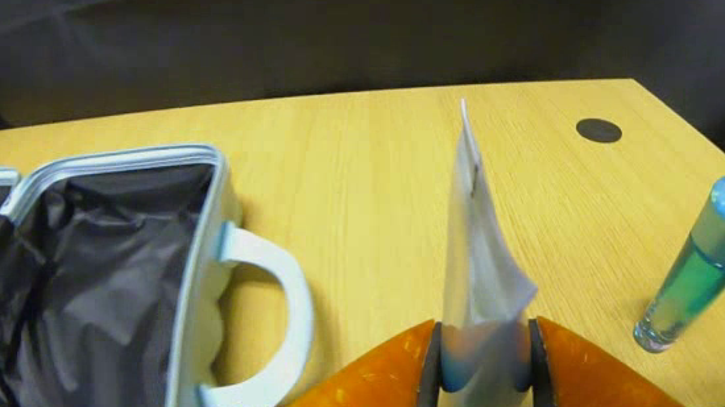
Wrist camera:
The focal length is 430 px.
The blue-green bottle at pixel (707, 266) sits 13.6 centimetres from the camera.
The point at (364, 343) is at a depth of 25.2 centimetres.
The distance of the point at (542, 92) from the point at (715, 73) is about 30.9 centimetres.
The distance from the point at (364, 343) to the blue-green bottle at pixel (707, 266) is 19.9 centimetres.
Between the point at (542, 92) and the point at (373, 361), the one lying at greater depth is the point at (542, 92).
